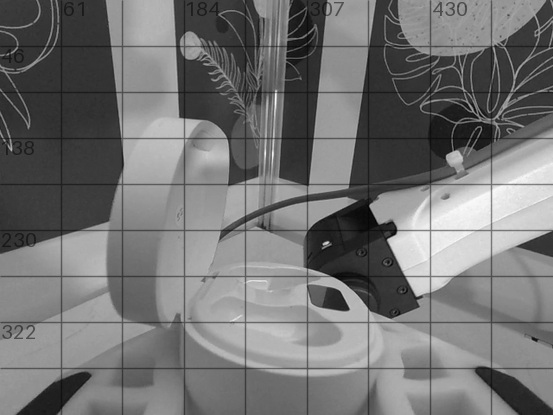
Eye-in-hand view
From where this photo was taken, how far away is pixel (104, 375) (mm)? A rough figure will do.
61
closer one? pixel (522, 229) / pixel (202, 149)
pixel (202, 149)
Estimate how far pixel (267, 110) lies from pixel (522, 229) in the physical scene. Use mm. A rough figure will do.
736
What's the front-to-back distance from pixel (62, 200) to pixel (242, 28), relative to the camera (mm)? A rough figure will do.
199
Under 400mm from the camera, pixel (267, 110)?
no
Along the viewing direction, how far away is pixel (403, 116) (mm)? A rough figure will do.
691
